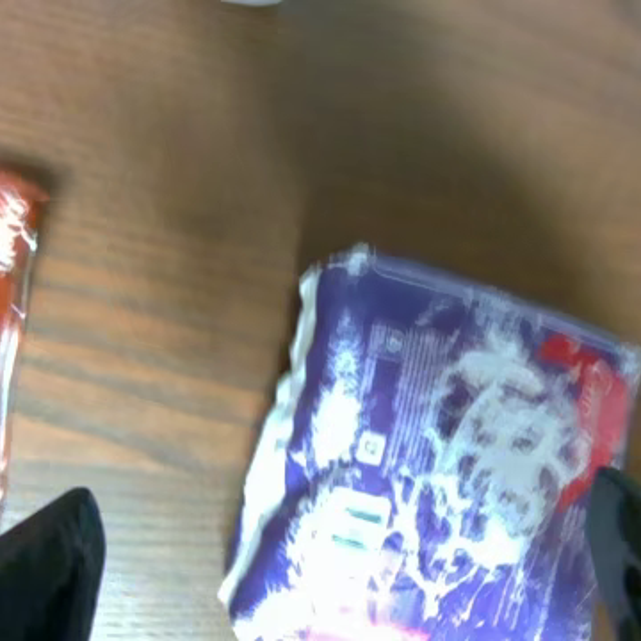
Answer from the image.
To line the gripper up with the purple packet at (x=451, y=412), it needs to move 38 mm to the right.
The approach depth from the fingertips to the purple packet at (x=451, y=412) is about 83 mm.
